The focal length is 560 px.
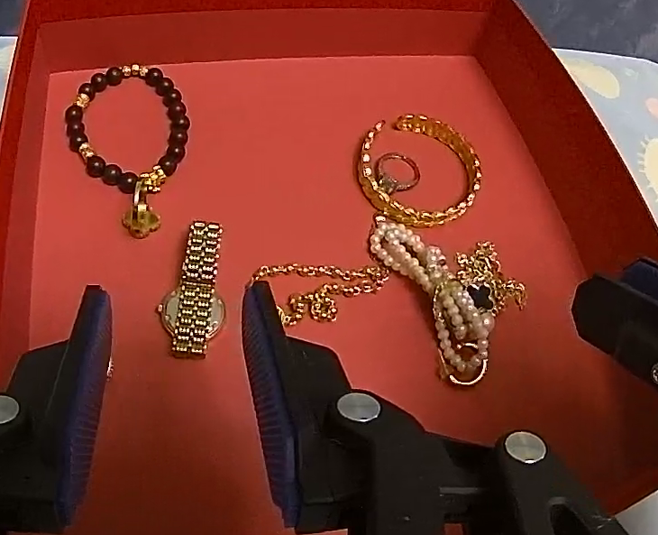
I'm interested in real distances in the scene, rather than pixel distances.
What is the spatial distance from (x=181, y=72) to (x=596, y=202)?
0.202 meters

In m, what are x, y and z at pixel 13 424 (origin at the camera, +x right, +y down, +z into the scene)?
(-0.043, 0.024, 0.069)

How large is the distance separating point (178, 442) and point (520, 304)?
0.473 feet

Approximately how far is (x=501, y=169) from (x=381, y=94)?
70 millimetres

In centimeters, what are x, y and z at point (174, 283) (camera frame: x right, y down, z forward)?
(-5.6, 0.6, 19.9)

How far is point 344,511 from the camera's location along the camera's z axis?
0.077 m

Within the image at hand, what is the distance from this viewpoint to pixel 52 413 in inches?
2.98

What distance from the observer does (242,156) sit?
0.232 metres

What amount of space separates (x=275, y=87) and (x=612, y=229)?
6.67 inches

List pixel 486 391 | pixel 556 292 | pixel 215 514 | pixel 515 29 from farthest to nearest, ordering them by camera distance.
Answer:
1. pixel 515 29
2. pixel 556 292
3. pixel 486 391
4. pixel 215 514

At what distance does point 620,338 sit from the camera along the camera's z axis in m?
0.128

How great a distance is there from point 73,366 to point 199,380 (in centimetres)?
10.3

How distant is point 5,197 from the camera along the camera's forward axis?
6.26 inches

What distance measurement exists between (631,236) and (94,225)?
21.9 cm

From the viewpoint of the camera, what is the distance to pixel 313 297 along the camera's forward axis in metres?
0.208

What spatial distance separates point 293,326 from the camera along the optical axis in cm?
20.3

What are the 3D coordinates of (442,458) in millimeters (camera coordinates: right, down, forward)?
(18, 28, 79)

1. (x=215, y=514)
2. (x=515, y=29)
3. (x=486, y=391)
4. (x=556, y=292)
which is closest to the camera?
(x=215, y=514)

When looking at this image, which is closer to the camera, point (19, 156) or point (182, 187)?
point (19, 156)

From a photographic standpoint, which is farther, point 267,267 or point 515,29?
point 515,29

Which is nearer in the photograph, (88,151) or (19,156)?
(19,156)

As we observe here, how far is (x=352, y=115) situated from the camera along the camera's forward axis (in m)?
0.257

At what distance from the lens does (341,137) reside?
0.249 m
